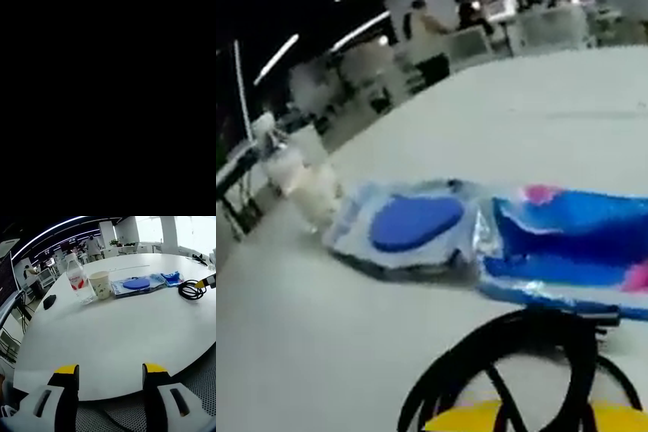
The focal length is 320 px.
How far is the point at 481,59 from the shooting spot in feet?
8.951

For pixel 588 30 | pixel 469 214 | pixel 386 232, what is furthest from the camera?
pixel 588 30

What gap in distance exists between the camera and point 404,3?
13.651 ft

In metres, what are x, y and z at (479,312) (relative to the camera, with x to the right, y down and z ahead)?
(0.029, 0.062, 0.198)

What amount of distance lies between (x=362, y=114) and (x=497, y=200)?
4.756 metres

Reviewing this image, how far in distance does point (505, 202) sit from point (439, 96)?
27.09 inches

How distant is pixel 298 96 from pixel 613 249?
5199 millimetres

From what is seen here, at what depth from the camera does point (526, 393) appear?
0.141 metres

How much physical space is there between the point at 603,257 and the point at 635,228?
0.096 feet

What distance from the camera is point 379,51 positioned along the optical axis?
4.371 m

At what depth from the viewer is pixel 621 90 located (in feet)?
1.387

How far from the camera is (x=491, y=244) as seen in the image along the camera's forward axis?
0.217 metres

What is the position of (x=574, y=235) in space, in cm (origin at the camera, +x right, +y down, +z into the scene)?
(8.9, 1.2, 18.7)

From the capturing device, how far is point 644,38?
1951 millimetres

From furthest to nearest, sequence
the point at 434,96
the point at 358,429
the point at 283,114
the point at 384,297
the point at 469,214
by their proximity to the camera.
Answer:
the point at 283,114, the point at 434,96, the point at 469,214, the point at 384,297, the point at 358,429

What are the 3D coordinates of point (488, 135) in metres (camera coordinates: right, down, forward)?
(0.075, -0.114, 0.441)

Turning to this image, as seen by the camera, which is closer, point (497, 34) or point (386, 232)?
point (386, 232)

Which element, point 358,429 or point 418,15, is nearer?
point 358,429

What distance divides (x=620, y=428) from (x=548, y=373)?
8.0 cm

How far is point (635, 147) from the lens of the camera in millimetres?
274

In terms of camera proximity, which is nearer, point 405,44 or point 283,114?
point 405,44

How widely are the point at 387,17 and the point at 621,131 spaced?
5.119 m

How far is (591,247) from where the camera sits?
0.600 feet
